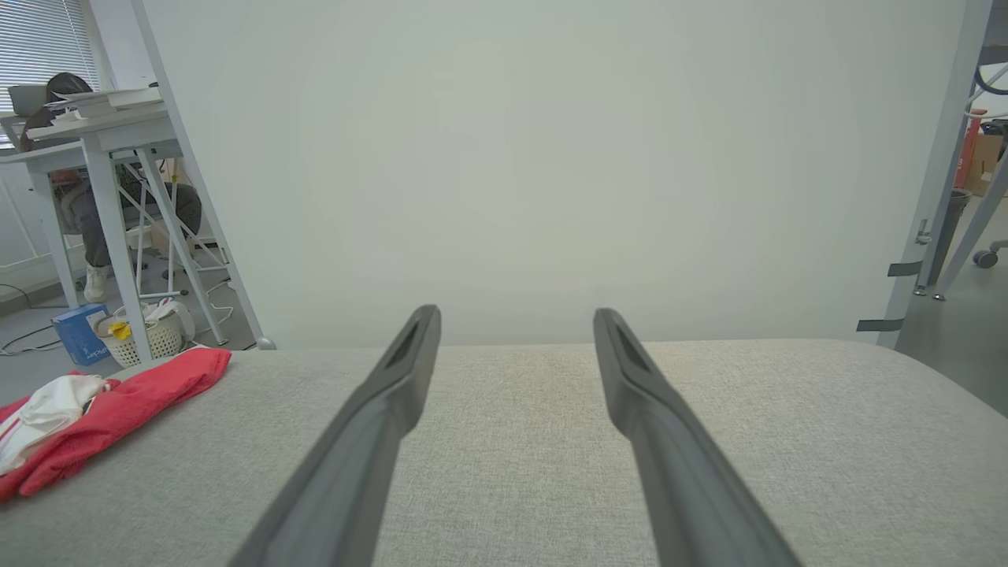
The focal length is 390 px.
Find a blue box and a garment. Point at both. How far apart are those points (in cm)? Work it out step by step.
Blue box: at (75, 321), depth ~ 120.7 cm
Garment: at (162, 387), depth ~ 38.2 cm
Gap across the image ~ 105.5 cm
Depth gap = 120.7 - 38.2 = 82.5 cm
Total distance = sqrt(gap across the image**2 + depth gap**2) = sqrt(105.5**2 + 82.5**2) = 133.9 cm
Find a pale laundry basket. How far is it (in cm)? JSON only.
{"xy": [162, 329], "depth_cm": 118.8}
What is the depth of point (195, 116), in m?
0.634
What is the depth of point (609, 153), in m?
0.531
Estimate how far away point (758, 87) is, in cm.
47.0
